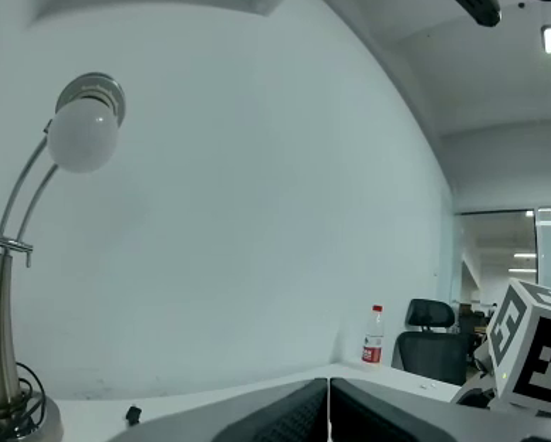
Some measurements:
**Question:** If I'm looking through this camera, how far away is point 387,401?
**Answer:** 5.5 centimeters

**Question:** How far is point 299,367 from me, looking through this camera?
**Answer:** 53.2 centimeters

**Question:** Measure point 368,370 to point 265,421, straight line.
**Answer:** 70.0 centimeters

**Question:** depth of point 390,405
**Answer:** 5.2 centimeters

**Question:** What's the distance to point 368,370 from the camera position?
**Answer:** 53.4 centimeters

